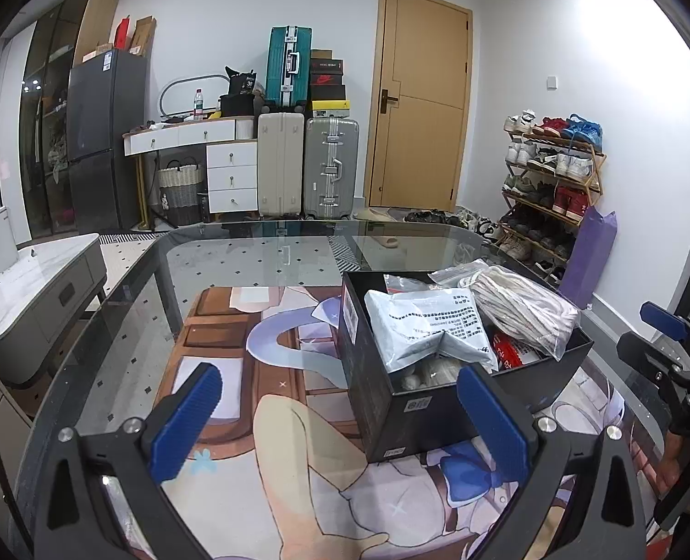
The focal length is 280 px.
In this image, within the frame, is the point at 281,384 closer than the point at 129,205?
Yes

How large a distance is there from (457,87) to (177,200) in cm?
255.1

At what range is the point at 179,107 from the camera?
5.189 feet

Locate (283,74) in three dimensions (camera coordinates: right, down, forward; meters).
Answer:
(-0.385, -1.314, 1.413)

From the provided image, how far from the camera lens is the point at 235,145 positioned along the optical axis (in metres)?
1.567

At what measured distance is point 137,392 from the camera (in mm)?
172

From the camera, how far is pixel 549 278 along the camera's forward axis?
1309mm

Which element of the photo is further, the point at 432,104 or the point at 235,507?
the point at 432,104

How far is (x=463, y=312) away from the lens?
0.560ft

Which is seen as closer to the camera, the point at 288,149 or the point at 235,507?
the point at 235,507

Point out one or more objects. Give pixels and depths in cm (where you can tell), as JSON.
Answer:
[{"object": "grey printed pouch", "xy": [427, 326], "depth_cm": 16.0}, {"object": "glass table", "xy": [251, 253]}, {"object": "grey side cabinet", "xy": [39, 302]}, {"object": "printed mat", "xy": [296, 459], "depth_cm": 14.8}, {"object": "shoe rack", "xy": [549, 184], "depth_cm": 132.8}, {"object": "black box", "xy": [416, 409], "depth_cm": 12.2}]

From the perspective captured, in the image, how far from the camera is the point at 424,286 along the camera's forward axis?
0.684 feet

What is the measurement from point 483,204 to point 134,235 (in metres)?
2.820

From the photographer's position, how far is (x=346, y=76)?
1.837 m

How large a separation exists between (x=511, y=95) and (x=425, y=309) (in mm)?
2441

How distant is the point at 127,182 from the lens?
1.526 metres

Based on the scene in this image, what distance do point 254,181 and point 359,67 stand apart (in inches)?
50.95

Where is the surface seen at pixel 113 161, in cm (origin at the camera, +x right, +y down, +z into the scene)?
(-160.6, -83.8, 133.6)
